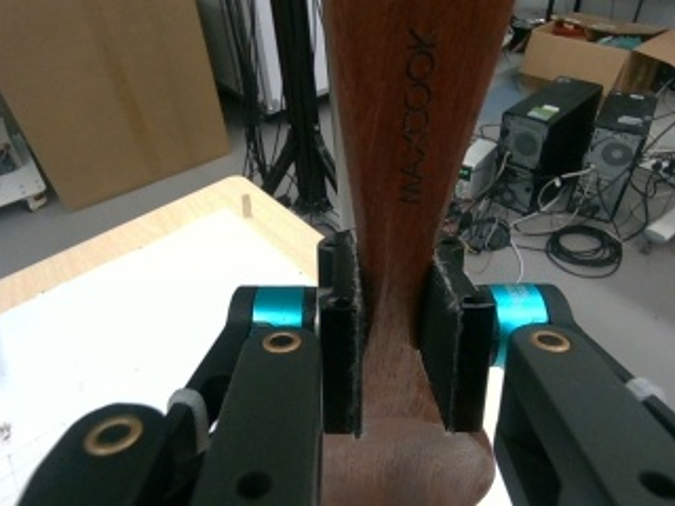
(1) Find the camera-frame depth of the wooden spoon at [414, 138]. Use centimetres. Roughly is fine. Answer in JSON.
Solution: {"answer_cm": 7}
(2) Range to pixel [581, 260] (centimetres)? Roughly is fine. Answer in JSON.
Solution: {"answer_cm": 142}
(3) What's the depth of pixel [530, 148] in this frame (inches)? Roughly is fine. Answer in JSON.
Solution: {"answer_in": 58}
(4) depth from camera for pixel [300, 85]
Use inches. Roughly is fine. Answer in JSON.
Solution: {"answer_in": 55}
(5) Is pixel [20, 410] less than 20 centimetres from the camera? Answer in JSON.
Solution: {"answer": false}
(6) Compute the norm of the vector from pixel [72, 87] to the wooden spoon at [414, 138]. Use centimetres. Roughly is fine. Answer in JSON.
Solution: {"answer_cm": 193}
